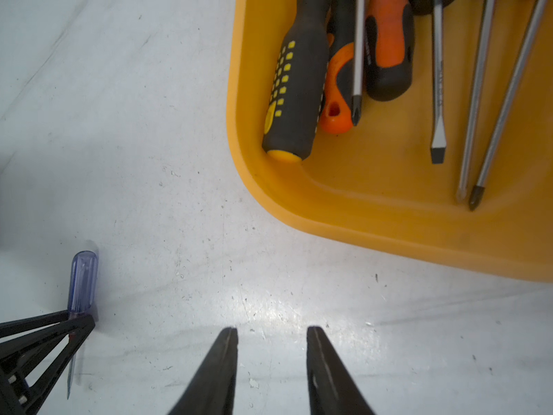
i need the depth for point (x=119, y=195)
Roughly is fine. approximately 23 cm
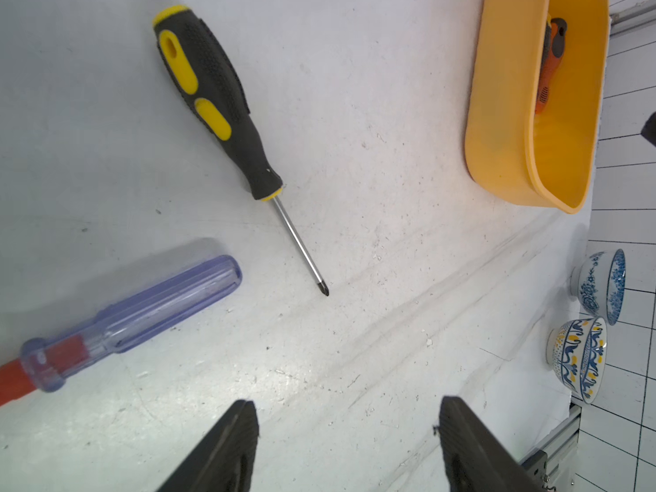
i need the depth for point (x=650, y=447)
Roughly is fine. approximately 52 cm
